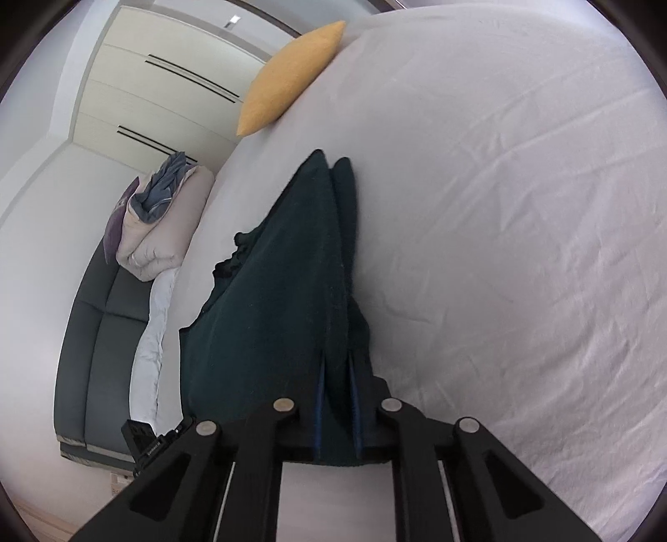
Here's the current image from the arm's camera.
[request] Estimate how far from the lens the surface at 417,339 is. (in millimeters) Roughly is fine. Use a full sentence.
[reply] The distance between the lens and the surface at 417,339 is 127 millimeters.
[request] Estimate how far from the lens the surface at 490,94 is. (in millimeters) Roughly is fine. Use a full sentence.
[reply] The distance between the lens and the surface at 490,94 is 121 millimeters.
[request] Estimate how far from the lens the surface at 236,91 is. (in millimeters) Roughly is fine. Use a full sentence.
[reply] The distance between the lens and the surface at 236,91 is 1610 millimeters.
[request] Estimate how far from the lens the surface at 164,221 is. (in millimeters) Roughly is fine. Use a full sentence.
[reply] The distance between the lens and the surface at 164,221 is 1106 millimeters.
